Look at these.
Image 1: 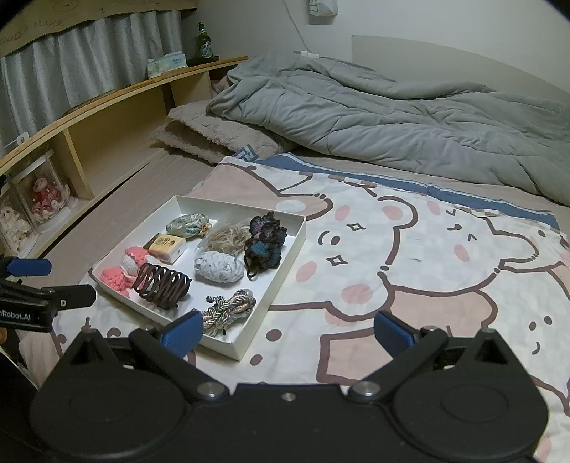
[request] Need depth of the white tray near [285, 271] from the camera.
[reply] 41.1 cm
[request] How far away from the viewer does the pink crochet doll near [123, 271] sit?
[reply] 40.5 cm
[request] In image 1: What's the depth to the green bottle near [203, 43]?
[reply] 103.6 cm
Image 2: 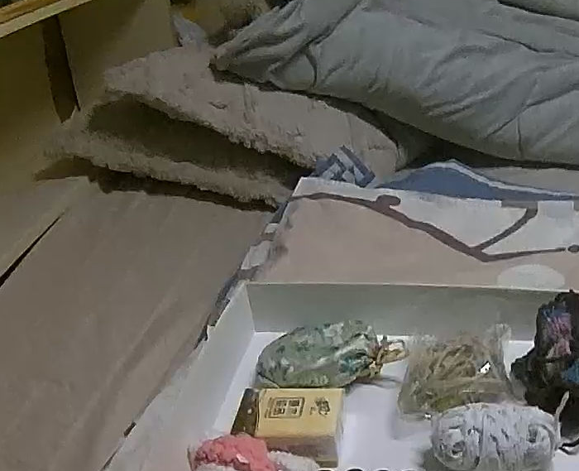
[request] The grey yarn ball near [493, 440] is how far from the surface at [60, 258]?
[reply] 57.0 cm
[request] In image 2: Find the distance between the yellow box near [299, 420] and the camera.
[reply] 39.6 cm
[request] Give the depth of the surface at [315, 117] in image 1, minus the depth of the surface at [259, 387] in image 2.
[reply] 25.3 cm
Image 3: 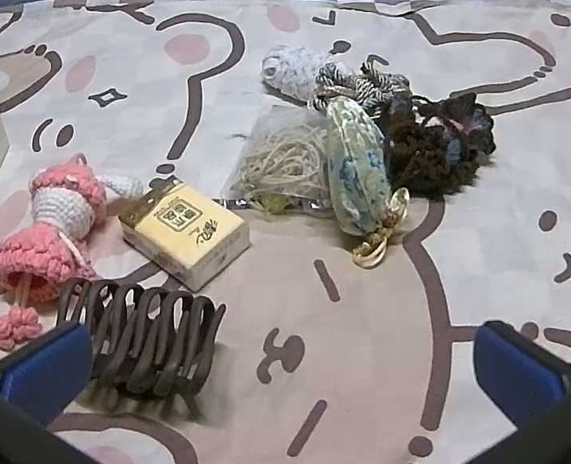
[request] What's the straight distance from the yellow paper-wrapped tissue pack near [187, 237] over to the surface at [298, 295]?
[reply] 7.8 cm
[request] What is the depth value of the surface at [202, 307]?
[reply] 31.9 cm
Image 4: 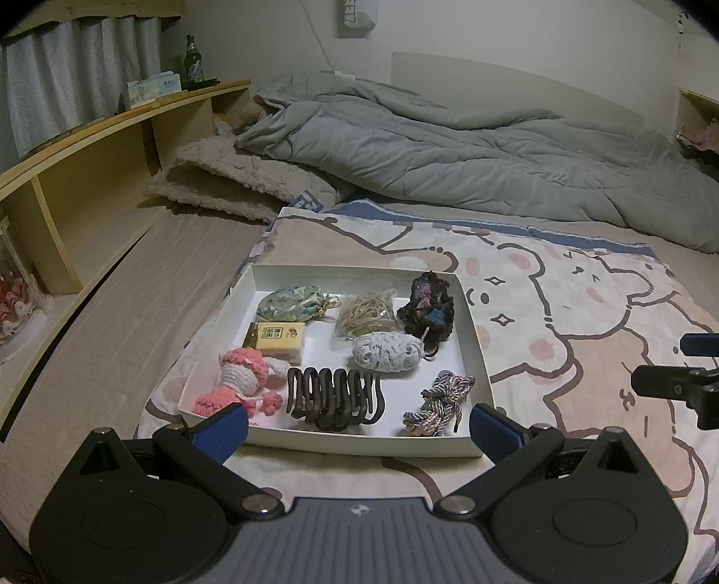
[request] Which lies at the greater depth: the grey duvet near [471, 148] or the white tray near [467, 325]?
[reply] The grey duvet
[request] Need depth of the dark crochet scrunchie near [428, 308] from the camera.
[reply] 41.6 cm
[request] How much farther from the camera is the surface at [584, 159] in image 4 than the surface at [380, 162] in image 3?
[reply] 42.0 cm
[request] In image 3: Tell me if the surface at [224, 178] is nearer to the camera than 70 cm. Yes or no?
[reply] Yes
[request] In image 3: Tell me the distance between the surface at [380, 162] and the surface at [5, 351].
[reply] 26.6 cm
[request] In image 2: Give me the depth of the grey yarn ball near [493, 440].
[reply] 34.3 cm
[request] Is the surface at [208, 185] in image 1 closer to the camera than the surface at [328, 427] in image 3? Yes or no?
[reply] No
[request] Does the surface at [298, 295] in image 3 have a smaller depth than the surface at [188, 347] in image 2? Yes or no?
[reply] Yes
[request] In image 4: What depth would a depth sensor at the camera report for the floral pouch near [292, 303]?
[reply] 43.5 cm
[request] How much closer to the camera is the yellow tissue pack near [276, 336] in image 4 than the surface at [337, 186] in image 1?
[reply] 19.5 cm
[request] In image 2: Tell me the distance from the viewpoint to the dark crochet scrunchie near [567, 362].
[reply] 38.0 cm
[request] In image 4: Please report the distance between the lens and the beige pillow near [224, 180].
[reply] 70.0 cm
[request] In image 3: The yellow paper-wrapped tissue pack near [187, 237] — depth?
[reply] 37.0 cm
